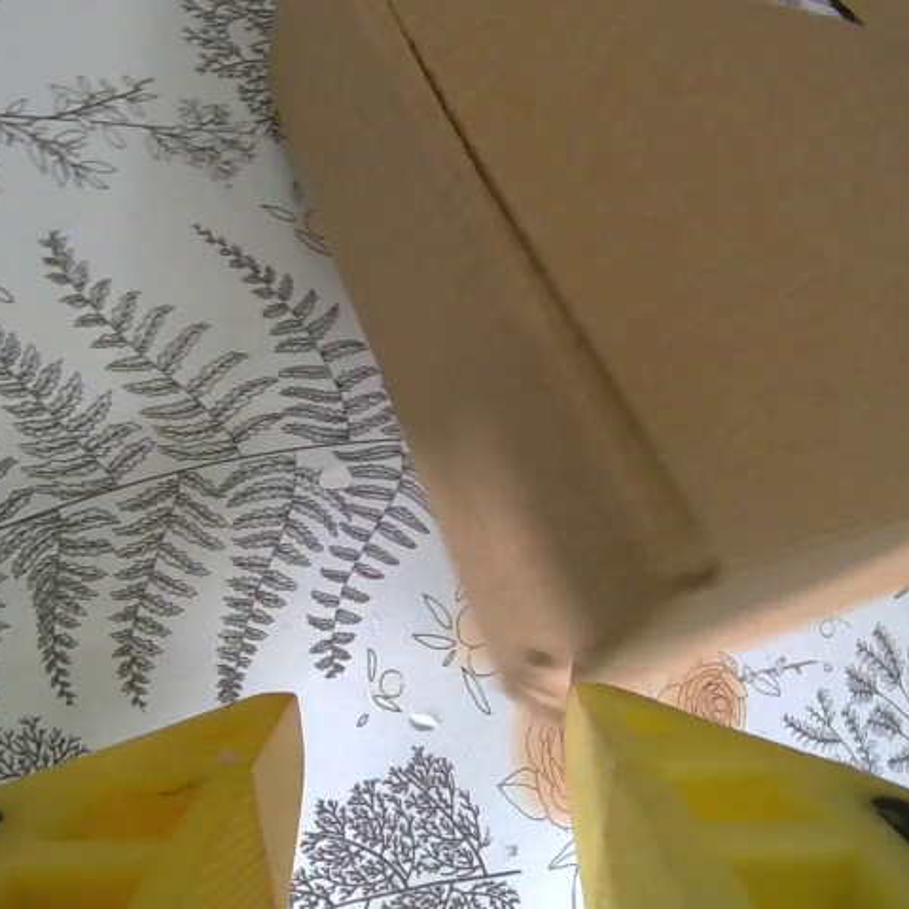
### Which side should the gripper move toward to decrease its distance from the cardboard @ (x=661, y=406)?
right

### Which way along the left-right axis of the frame is the hand from the wallpaper @ (x=118, y=502)?
right

### i'm wondering: would 3 centimeters forward take the fingertips past the wallpaper @ (x=118, y=502)?
no

### Hey, can you tell me whether the cardboard @ (x=661, y=406) is closer to the camera or farther from it than the wallpaper @ (x=118, y=502)?
closer

